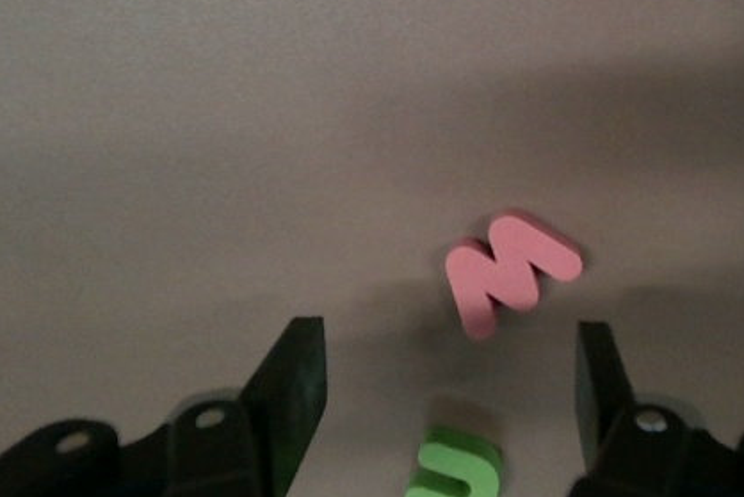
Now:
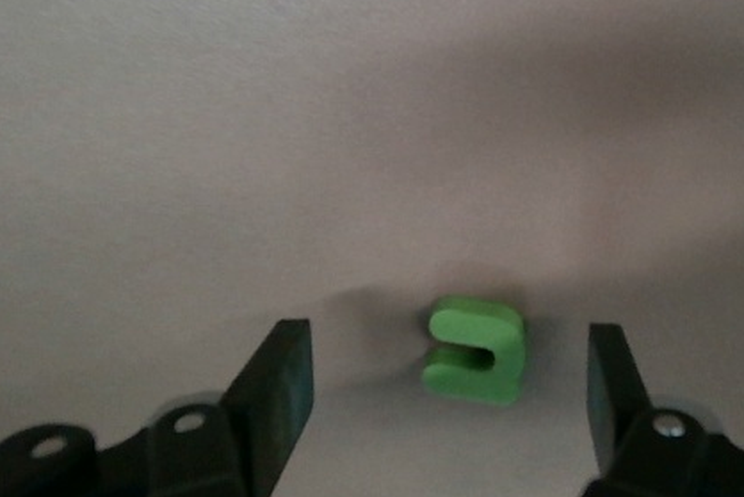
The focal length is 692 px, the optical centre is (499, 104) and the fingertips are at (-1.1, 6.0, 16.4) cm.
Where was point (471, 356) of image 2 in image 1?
[449, 483]
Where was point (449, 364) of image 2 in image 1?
[429, 488]
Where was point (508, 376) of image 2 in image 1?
out of view
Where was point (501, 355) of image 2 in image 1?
[476, 485]
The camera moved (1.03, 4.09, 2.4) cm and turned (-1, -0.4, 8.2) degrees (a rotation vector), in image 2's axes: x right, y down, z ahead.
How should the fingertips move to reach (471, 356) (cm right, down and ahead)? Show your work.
In image 1: (449, 483)
Lens distortion: small
With the camera's turn undone = (449, 483) rotated by (1, 0.4, -8.2) degrees = (507, 470)
Shift in y = 470 - 356 = 114 px
Pixels from centre = 470 - 104 = 366 px
Depth = (focal length · move down - pixels from centre · move ahead) / shift = (692 · 4.09 - 366 · 2.4) / 114 = (2830.28 - 878.4) / 114 = 1951.88 / 114 = 17.1 cm
Right of the camera = (x - centre x) · depth / focal length = (471 - 499) · 17.1 / 692 = -0.7 cm
Down from the camera = (y - centre y) · depth / focal length = (356 - 104) · 17.1 / 692 = 6.2 cm
From the fingertips = (right, down, depth) - fingertips = (-0.7, 6.2, 17.1) - (-1.1, 6.0, 16.4) = (0.4, 0.2, 0.7) cm
Would closing now pinch that exact spot? maybe
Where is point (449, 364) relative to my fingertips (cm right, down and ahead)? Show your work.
In image 1: (429, 488)
Lens distortion: small
With the camera's turn undone = (429, 488) rotated by (1, 0.4, -8.2) degrees = (489, 478)
Shift in y = 478 - 364 = 114 px
Pixels from centre = 478 - 104 = 374 px
Depth = (focal length · move down - pixels from centre · move ahead) / shift = (692 · 4.09 - 374 · 2.4) / 114 = (2830.28 - 897.6) / 114 = 1932.68 / 114 = 17.0 cm
Right of the camera = (x - centre x) · depth / focal length = (449 - 499) · 17.0 / 692 = -1.2 cm
Down from the camera = (y - centre y) · depth / focal length = (364 - 104) · 17.0 / 692 = 6.4 cm
From the fingertips = (right, down, depth) - fingertips = (-1.2, 6.4, 17.0) - (-1.1, 6.0, 16.4) = (-0.1, 0.4, 0.6) cm
Would closing now pinch that exact spot? yes
